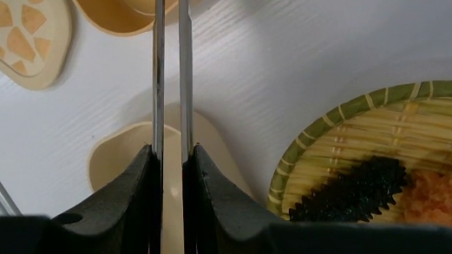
* **the round ribbed plate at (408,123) left-right offset relative to the gripper (mm):** right by 125
